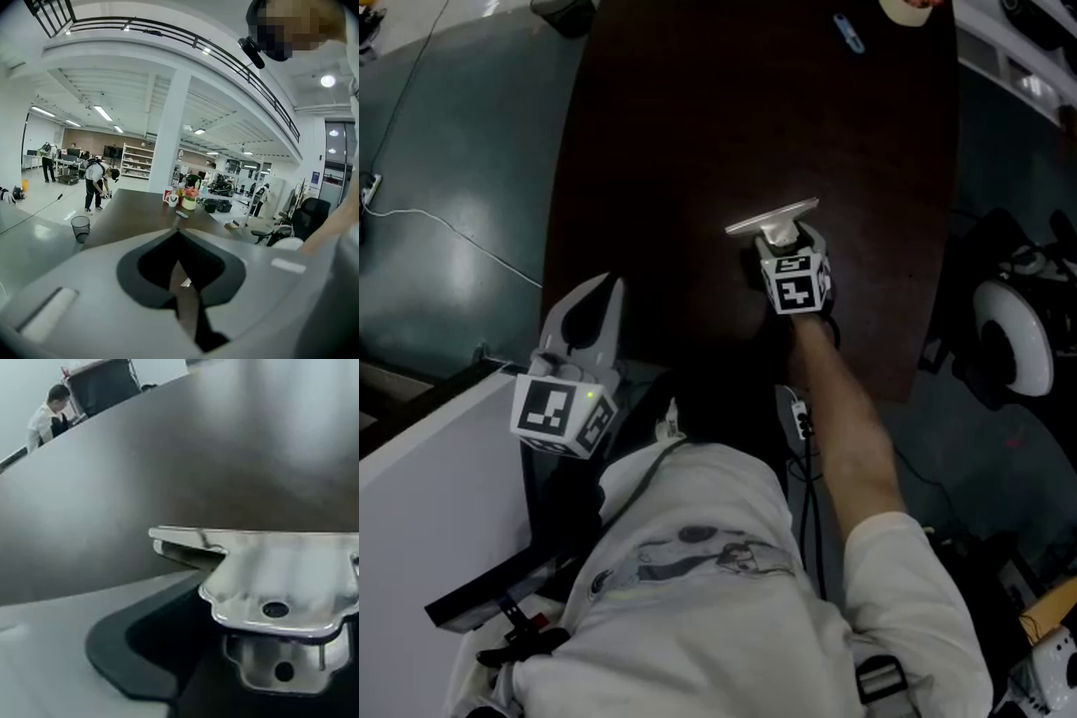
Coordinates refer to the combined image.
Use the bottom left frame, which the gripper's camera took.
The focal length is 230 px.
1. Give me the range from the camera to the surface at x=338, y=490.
12.2 centimeters
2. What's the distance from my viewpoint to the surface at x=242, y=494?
15.6 centimeters
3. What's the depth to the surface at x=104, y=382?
248.1 centimeters
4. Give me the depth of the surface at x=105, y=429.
33.4 centimeters
